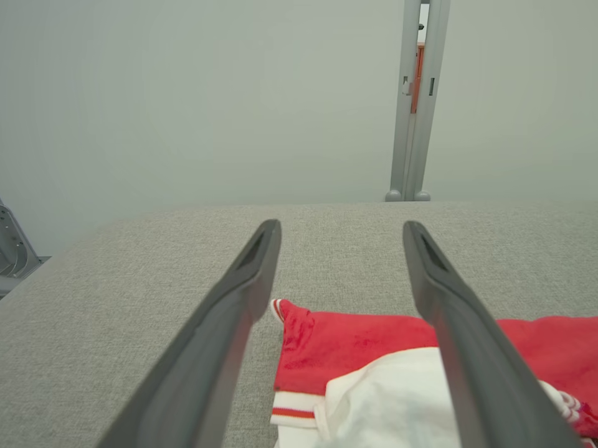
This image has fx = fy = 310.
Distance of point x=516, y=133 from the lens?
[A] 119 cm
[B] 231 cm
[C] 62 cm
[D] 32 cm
[C] 62 cm

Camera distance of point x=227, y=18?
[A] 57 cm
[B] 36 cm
[A] 57 cm

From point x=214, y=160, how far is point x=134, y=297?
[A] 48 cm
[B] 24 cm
[A] 48 cm

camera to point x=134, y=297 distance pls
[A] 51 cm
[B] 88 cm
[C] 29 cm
[C] 29 cm

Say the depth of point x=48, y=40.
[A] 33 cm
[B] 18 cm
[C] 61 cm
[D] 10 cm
[C] 61 cm

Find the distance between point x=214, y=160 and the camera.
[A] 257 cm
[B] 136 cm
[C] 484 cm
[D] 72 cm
[D] 72 cm

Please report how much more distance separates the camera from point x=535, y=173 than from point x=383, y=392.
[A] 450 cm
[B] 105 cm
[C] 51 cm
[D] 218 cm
[C] 51 cm

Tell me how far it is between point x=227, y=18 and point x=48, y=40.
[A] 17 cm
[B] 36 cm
[B] 36 cm

